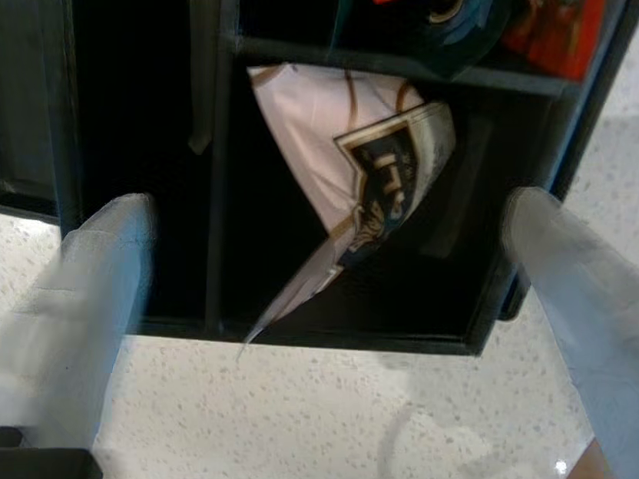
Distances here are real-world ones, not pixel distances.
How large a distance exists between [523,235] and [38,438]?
0.111 metres

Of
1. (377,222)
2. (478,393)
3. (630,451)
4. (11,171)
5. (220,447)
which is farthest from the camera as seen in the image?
(220,447)

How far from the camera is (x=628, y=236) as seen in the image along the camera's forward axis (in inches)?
8.00

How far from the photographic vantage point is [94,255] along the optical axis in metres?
0.109

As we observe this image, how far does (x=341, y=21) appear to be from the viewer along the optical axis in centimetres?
11.2

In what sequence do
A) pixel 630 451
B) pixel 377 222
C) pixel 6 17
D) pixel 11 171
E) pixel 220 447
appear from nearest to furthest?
1. pixel 630 451
2. pixel 377 222
3. pixel 6 17
4. pixel 11 171
5. pixel 220 447

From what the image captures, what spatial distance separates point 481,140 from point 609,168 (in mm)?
77

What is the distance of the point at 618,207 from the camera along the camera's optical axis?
0.648 ft

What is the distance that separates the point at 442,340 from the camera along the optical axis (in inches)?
6.11

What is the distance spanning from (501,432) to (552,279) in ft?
0.591

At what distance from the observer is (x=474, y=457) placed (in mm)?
275

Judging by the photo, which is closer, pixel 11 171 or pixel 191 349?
pixel 11 171

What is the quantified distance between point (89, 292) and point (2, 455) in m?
0.039

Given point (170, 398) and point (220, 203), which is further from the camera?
point (170, 398)

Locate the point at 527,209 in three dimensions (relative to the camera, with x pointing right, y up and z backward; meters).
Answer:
(0.051, 0.007, -0.127)

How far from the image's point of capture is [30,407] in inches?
2.97

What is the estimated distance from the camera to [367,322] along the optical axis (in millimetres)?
157

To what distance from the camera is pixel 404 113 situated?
0.131 metres

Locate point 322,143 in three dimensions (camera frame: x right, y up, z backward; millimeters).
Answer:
(0, 21, -110)

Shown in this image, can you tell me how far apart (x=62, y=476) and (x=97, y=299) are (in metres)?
0.042

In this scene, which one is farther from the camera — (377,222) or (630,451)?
(377,222)

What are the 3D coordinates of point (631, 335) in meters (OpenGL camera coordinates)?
(0.055, -0.017, -0.092)

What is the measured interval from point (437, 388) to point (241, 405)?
111mm
